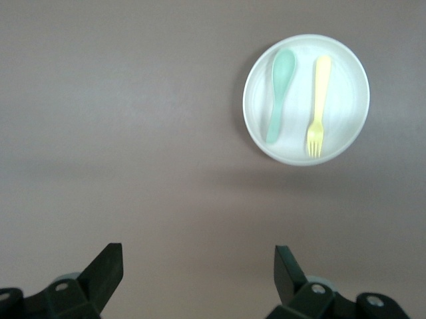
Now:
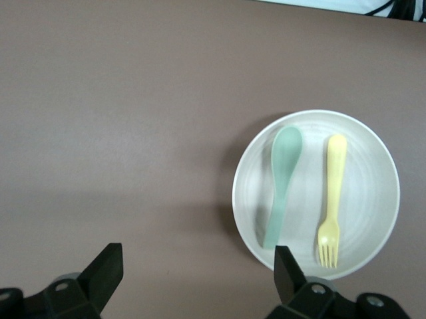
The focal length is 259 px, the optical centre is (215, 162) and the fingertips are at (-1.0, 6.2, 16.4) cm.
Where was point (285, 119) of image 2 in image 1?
[282, 44]
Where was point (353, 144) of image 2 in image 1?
[336, 62]
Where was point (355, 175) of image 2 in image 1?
[337, 86]
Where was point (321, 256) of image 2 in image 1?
[309, 150]
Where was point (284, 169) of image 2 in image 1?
[281, 84]
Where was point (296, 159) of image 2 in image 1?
[291, 75]
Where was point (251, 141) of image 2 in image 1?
[256, 62]
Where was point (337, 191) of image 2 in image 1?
[322, 100]
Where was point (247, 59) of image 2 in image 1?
out of view
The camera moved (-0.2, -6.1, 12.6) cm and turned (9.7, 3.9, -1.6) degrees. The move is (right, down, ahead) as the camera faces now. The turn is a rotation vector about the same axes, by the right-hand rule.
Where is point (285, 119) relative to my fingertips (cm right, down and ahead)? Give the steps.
In image 1: (282, 44)
Lens distortion: small, but the parallax is too slight for a reliable depth
Estimated depth ≈ 30.0 cm
Right of the camera = (x - centre x) × depth / focal length = (285 - 215) × 30.0 / 259 = 8.1 cm
Down from the camera = (y - centre y) × depth / focal length = (119 - 162) × 30.0 / 259 = -5.0 cm
From the fingertips = (right, down, depth) - fingertips = (8.1, -5.0, 30.0) - (-1.0, 6.2, 16.4) = (9.1, -11.2, 13.6) cm
Would closing now pinch that exact spot? no
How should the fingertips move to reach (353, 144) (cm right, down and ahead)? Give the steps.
In image 1: (336, 62)
Lens distortion: small
Without the rotation = (336, 62) rotated by (-9.7, -3.9, 1.6) degrees = (312, 115)
Disparity in x = 312 - 353 = -41 px
Pixels from centre = 312 - 215 = 97 px
Depth = (focal length × move right - pixels from centre × move ahead) / disparity = (259 × (-0.2) - 97 × 12.6) / (-41) = (-51.8 - 1222.2) / (-41) = -1274 / (-41) = 31.1 cm
Right of the camera ≈ 16.9 cm
Down from the camera ≈ -2.2 cm
From the fingertips = (right, down, depth) - fingertips = (16.9, -2.2, 31.1) - (-1.0, 6.2, 16.4) = (17.9, -8.4, 14.7) cm
Would closing now pinch that exact spot? no
